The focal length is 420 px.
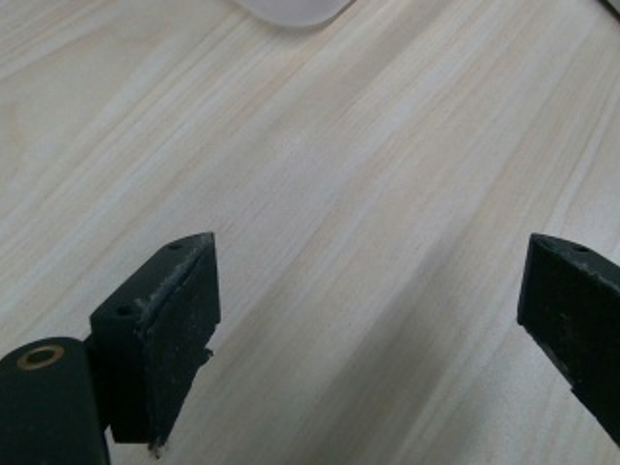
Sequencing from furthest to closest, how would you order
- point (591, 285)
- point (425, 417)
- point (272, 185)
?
point (272, 185) → point (425, 417) → point (591, 285)

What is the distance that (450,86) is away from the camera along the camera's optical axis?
0.160 meters

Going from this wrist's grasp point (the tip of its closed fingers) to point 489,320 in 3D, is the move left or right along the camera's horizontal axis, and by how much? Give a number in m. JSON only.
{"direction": "right", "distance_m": 0.040}

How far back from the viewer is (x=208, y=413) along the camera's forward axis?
116 millimetres

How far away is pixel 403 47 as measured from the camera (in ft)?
0.544

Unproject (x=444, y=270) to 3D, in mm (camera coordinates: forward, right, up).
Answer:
(133, 43, -12)

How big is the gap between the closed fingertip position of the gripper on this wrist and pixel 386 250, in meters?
0.023

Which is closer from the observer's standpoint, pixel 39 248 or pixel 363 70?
pixel 39 248

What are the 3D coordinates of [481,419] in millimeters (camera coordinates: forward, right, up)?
(117, 49, -53)

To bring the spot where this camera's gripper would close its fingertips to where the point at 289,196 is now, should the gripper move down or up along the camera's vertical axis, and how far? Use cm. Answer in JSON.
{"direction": "up", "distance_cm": 1.9}

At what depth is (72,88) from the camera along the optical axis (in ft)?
0.498

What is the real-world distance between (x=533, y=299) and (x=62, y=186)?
5.52 inches

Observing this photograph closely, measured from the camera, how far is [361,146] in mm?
148

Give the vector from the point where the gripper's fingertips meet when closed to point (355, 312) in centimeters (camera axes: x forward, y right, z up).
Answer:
(1.4, -0.2, -1.7)

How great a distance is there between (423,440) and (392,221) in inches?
2.59

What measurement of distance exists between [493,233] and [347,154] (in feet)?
0.185

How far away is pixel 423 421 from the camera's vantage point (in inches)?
4.59

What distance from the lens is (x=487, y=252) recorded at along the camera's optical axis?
13.5 centimetres

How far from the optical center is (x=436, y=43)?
6.58 inches

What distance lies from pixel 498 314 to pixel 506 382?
0.020 m

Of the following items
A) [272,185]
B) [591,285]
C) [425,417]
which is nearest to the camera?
[591,285]

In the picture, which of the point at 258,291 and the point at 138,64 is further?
the point at 138,64

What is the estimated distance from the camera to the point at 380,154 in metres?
0.147

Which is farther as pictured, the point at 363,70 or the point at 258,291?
the point at 363,70

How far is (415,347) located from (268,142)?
8.3cm

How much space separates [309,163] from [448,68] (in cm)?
7.1

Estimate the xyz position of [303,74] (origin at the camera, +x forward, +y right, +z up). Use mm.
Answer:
(158, -2, 59)
